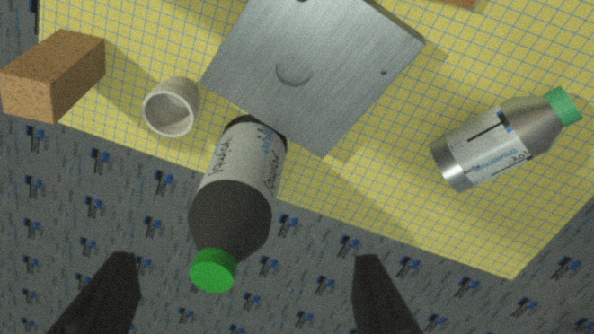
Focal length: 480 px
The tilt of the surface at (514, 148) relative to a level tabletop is 8°.
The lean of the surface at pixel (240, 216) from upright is 29°.
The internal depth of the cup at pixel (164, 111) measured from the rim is 4 centimeters.
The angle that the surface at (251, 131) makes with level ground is 90°.
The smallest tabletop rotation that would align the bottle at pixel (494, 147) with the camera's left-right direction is 40°.
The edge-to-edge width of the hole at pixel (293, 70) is 3 centimeters.
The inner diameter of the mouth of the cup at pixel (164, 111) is 4 centimeters.
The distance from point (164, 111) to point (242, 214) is 14 centimeters.
